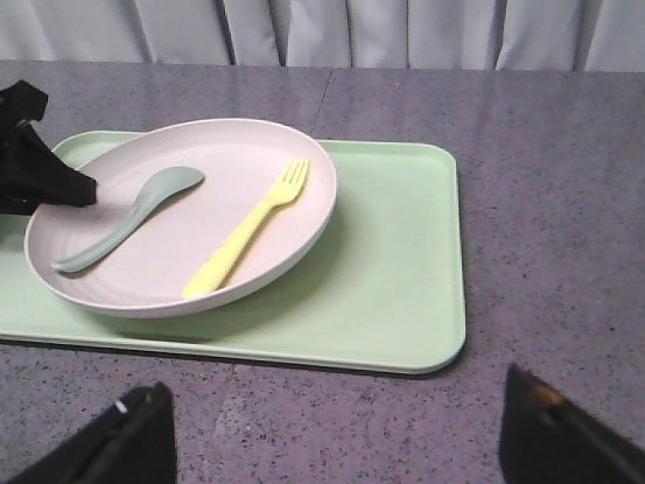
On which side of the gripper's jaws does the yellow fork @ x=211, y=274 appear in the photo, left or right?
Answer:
left
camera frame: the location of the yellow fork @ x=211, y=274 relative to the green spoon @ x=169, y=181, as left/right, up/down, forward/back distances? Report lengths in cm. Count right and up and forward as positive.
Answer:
5.1, -7.8, -7.9
